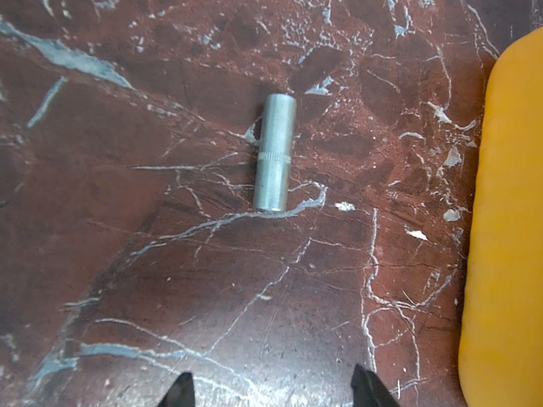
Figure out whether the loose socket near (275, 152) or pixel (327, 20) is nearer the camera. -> loose socket near (275, 152)
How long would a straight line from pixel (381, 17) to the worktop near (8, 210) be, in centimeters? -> 19.1
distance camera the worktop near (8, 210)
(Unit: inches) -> 4.8
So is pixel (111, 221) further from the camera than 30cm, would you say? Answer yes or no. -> No.
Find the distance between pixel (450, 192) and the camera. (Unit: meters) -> 0.195
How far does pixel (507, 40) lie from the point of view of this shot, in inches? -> 8.3
